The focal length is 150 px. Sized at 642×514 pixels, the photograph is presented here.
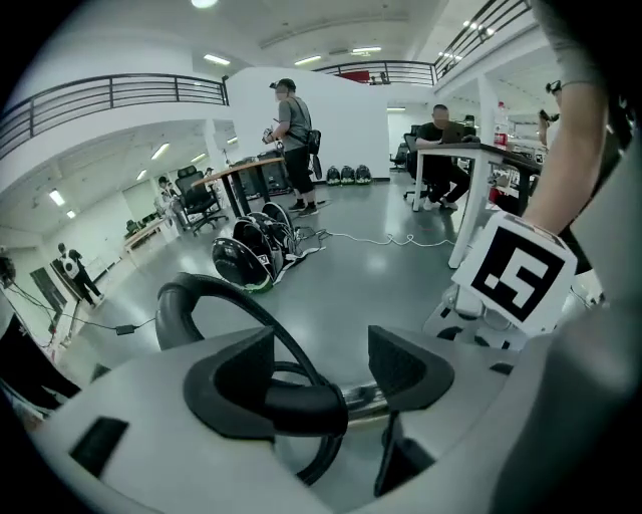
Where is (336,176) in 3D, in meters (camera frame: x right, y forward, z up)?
(0.361, 3.434, 1.903)

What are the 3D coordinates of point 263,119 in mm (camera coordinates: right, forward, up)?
(-1489, 2982, 3447)

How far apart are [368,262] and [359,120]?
3.642 m

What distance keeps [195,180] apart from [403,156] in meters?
6.236

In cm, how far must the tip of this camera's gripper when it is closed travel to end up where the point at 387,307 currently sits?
73.4

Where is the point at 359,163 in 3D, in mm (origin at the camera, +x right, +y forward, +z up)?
(931, 3343, 2246)

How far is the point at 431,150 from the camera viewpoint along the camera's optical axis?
1028 millimetres

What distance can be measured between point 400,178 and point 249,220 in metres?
4.201

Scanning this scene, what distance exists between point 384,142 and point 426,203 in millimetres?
2345

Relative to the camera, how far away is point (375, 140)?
116.90 inches

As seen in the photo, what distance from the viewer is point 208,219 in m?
2.287

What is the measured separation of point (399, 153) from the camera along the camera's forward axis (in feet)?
14.933

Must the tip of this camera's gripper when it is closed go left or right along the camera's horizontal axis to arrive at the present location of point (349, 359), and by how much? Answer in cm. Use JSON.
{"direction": "right", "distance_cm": 10.8}

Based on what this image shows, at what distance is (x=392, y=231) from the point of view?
1.352m

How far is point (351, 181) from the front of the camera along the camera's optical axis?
332.0cm

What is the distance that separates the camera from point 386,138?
9.467 feet

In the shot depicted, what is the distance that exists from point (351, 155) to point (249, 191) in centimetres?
276.6

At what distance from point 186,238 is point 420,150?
12.368 feet

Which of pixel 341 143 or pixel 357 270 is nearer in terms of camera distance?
pixel 357 270

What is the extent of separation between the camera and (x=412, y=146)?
1636 mm

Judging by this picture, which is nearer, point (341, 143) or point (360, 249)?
point (360, 249)

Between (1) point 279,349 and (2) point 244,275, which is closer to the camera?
(1) point 279,349

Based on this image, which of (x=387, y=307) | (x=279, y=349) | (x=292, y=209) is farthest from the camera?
(x=292, y=209)

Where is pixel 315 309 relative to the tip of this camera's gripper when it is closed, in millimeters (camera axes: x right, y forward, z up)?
(-41, 675, -242)

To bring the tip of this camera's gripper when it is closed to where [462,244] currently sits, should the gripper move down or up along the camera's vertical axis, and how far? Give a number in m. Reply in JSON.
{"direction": "up", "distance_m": 0.115}

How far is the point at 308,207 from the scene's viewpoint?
2.057 metres

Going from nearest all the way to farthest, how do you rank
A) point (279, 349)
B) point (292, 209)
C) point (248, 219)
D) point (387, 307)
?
point (279, 349)
point (387, 307)
point (248, 219)
point (292, 209)
